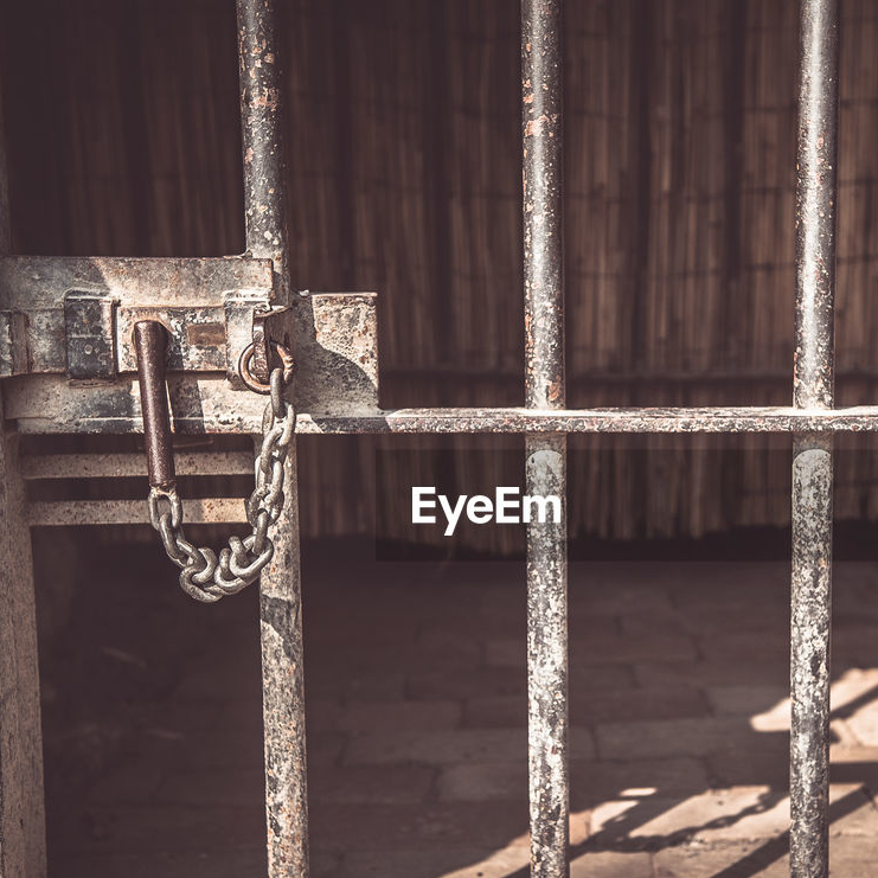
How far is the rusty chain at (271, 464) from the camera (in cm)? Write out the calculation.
Opposite edges: (280, 368), (198, 600)
True size ≈ 10.1 cm
Size in the image = √((280 - 198)² + (600 - 368)²) = 246 px
Focal length ≈ 1810 px
Distance = focal length × true size / size in the image = 1810 × 10.1 / 246 = 74.3 cm
